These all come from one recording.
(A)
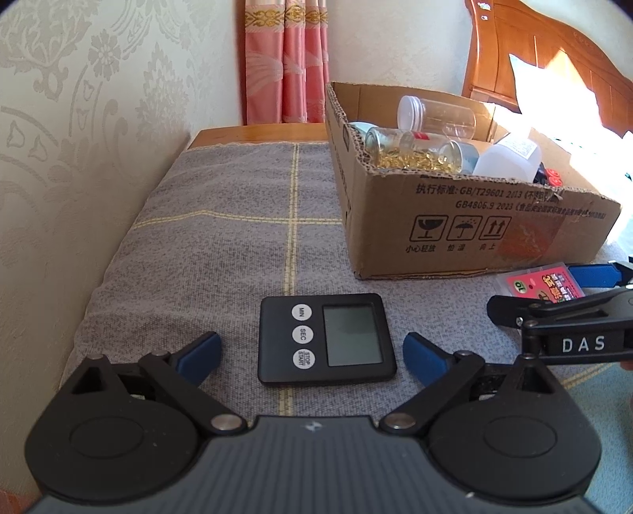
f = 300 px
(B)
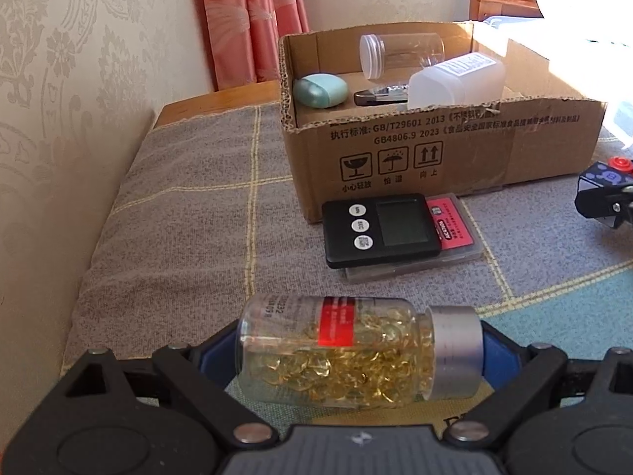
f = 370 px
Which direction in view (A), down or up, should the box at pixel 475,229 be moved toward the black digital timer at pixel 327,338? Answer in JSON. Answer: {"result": "down"}
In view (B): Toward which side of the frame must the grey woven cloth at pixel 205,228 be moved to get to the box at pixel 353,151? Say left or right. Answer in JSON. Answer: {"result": "right"}
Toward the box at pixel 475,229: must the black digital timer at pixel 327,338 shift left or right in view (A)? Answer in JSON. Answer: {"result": "right"}
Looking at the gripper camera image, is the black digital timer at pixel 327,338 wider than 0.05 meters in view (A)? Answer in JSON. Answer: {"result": true}
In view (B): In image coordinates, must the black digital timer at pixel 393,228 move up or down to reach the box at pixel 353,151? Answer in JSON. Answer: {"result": "up"}
